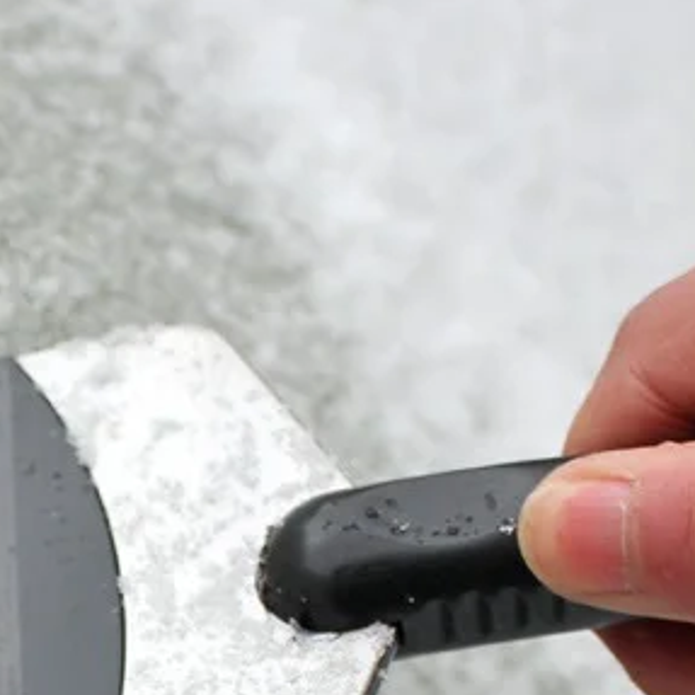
**What's the straight distance from the black rubber handle seen at (x=420, y=563) over to the ice scraper seen at (x=180, y=638)? Use inches.**
1.4 inches

**How far into the scene is the black rubber handle, counting from the camera? Use inches.**
15.4 inches

**What's the distance between pixel (x=66, y=550) and pixel (x=449, y=214)? Use inches.**
5.7 inches

**Depth reading at the ice scraper? Use inches.**
15.9 inches

